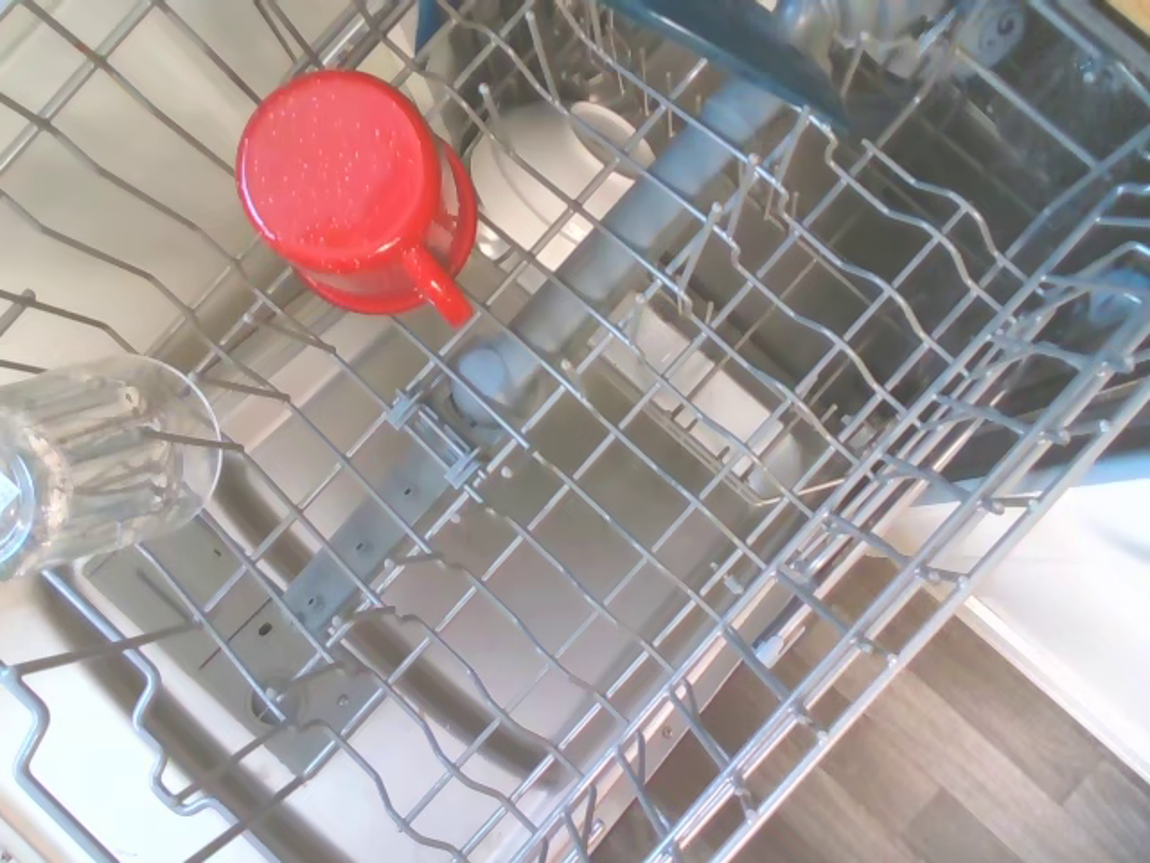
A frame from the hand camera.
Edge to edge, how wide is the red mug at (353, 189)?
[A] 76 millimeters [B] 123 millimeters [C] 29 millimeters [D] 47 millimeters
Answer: A
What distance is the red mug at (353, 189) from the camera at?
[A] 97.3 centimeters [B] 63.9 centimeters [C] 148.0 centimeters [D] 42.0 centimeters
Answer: D
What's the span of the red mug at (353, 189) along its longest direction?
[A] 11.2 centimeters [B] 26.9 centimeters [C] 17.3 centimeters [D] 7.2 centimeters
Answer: A
